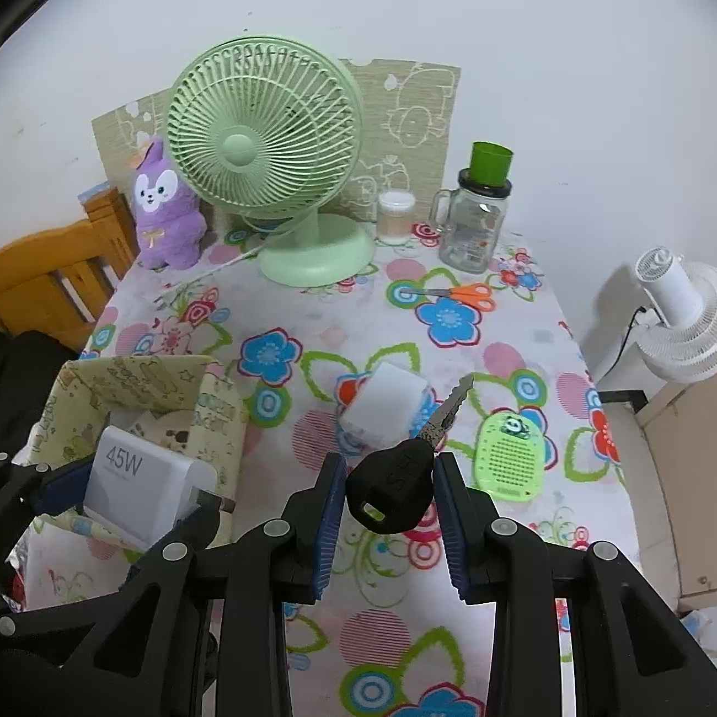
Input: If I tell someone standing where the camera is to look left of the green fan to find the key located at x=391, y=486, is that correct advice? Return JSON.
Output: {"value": "no"}
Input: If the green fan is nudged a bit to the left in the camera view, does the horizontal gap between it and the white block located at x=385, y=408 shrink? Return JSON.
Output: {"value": "no"}
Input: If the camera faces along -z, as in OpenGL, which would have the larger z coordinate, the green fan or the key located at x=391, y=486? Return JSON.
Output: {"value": "the key"}
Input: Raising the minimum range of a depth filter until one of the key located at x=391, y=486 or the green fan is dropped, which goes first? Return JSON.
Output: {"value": "the key"}
